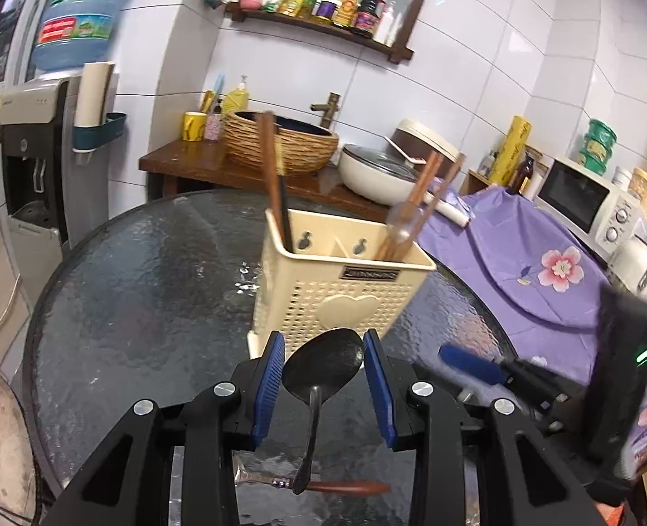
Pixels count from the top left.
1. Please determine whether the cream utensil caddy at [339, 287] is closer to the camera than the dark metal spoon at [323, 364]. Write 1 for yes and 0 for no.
0
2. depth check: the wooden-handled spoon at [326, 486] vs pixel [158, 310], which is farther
Pixel [158, 310].
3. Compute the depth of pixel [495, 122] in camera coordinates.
Approx. 106.0 cm.
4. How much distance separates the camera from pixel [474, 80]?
Approx. 94.9 cm.
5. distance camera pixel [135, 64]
Approx. 52.6 cm.
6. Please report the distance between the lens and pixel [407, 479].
Approx. 20.6 cm.
